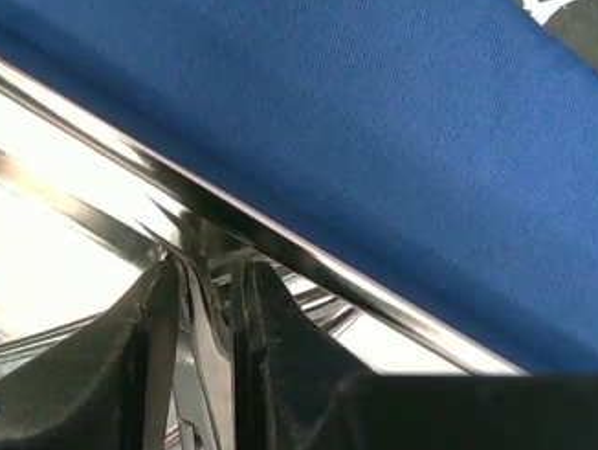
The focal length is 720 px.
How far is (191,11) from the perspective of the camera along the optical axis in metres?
0.146

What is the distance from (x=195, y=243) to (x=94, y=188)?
0.026 metres

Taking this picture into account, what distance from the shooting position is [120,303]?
11.4cm

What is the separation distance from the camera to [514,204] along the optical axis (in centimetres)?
16.2

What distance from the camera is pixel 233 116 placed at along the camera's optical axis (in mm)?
153

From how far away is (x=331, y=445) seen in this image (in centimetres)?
4.2

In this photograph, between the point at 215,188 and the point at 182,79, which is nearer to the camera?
the point at 215,188

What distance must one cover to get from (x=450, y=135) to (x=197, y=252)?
0.061 m

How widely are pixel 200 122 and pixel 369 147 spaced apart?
0.120 feet

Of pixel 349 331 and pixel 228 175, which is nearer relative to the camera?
pixel 228 175

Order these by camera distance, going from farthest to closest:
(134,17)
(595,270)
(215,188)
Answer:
(595,270), (134,17), (215,188)

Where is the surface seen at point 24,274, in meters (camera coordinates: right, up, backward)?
(-0.064, -0.012, -0.165)

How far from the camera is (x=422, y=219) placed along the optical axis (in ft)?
0.531

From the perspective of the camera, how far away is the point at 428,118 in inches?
6.10

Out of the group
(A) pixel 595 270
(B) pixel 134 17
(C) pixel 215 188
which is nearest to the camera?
(C) pixel 215 188

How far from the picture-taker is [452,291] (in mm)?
167

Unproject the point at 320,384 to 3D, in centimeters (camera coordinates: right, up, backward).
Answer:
(0.2, -1.8, -8.3)

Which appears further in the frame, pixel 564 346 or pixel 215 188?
pixel 564 346

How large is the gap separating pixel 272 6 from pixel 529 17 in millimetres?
53

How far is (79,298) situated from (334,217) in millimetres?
63

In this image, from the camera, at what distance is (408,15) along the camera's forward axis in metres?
0.148

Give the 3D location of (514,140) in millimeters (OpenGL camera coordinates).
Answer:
(46, 18, -157)

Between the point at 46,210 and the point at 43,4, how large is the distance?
46 mm
